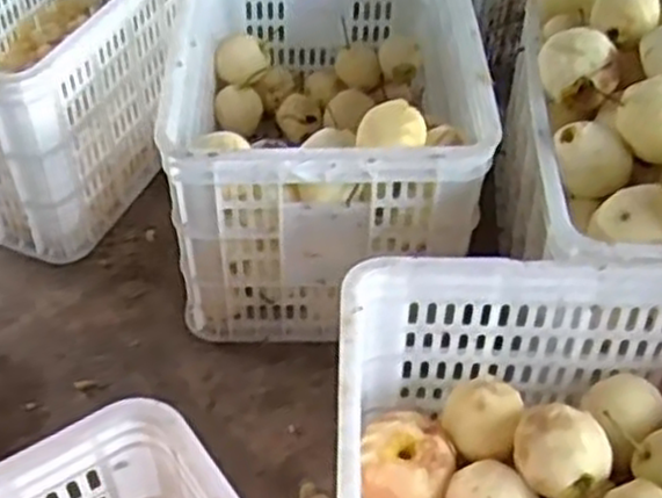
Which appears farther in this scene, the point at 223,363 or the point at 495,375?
the point at 223,363

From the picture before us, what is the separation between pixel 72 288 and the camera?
110.5 centimetres

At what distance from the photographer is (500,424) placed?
0.792 m

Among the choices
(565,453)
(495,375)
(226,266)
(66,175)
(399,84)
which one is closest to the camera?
(565,453)

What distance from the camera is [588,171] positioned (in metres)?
0.850

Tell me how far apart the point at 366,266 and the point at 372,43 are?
65.7cm

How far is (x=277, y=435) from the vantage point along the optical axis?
0.980 meters

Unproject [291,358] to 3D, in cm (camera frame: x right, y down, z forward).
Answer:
(-5.0, 13.6, 109.6)

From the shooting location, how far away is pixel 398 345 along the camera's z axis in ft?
2.718

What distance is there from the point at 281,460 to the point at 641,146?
493 mm

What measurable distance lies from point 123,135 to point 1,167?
177 mm

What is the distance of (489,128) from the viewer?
918mm

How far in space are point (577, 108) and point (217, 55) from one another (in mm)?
590

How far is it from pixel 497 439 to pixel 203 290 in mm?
399

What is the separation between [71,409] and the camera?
97.3 cm

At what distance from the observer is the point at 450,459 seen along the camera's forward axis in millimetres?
787

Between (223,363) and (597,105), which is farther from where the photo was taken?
(223,363)

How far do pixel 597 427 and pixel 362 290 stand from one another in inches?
9.10

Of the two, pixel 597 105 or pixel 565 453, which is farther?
pixel 597 105

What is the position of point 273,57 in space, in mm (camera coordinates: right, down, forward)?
(-88, -292, 1320)

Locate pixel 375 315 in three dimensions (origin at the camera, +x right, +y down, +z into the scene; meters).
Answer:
(0.040, 0.060, 0.804)

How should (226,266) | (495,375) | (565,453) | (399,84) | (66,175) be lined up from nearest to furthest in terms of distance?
1. (565,453)
2. (495,375)
3. (226,266)
4. (66,175)
5. (399,84)

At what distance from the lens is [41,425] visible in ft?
3.162
